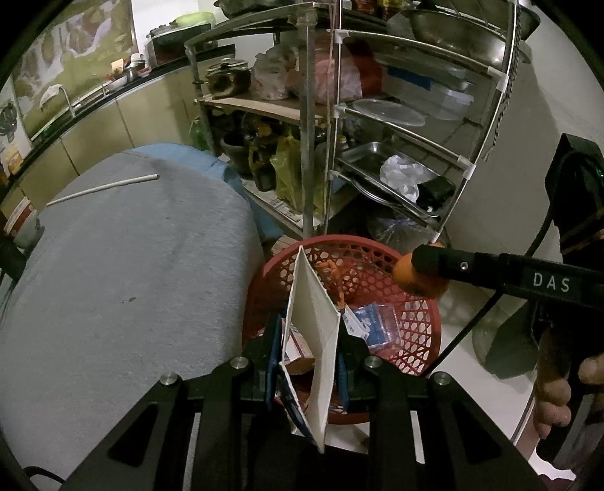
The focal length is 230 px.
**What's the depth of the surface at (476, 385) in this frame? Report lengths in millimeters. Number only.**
620

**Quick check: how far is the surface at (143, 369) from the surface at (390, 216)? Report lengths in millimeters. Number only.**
721

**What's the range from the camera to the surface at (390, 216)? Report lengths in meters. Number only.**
0.689

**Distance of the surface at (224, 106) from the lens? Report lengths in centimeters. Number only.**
66.4

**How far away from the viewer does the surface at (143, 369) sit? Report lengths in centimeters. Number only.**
16.7

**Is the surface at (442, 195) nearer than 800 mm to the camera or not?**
yep

